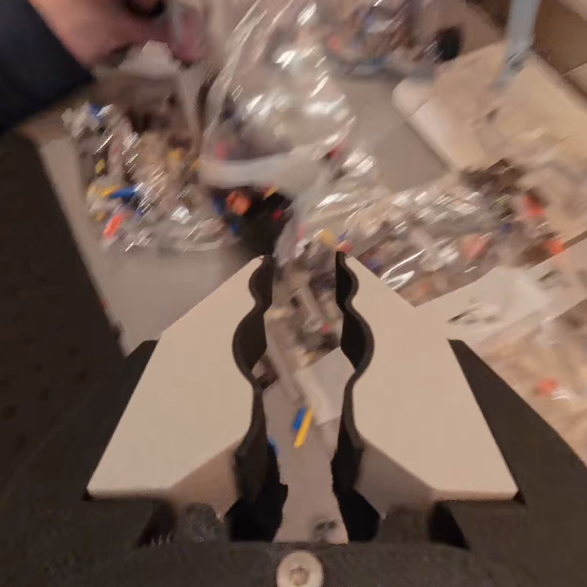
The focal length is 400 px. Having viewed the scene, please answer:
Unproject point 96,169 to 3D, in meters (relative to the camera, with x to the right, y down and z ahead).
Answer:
(-0.173, -0.109, 0.362)

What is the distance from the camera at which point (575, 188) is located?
1.123 feet

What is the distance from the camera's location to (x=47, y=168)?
36.7 cm

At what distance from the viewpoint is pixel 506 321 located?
0.268m

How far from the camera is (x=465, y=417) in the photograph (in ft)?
0.243

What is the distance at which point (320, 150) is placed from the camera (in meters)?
0.370

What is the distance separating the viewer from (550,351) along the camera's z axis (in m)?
0.298

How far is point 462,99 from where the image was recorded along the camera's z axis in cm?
40.7

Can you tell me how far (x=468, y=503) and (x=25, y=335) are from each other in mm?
309

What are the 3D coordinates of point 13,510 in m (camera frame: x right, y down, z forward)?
(-0.041, 0.032, 0.061)

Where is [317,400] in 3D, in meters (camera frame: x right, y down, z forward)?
(0.018, 0.077, 0.286)

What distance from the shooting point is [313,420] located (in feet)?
0.924

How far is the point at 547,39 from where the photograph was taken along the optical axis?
0.453 metres
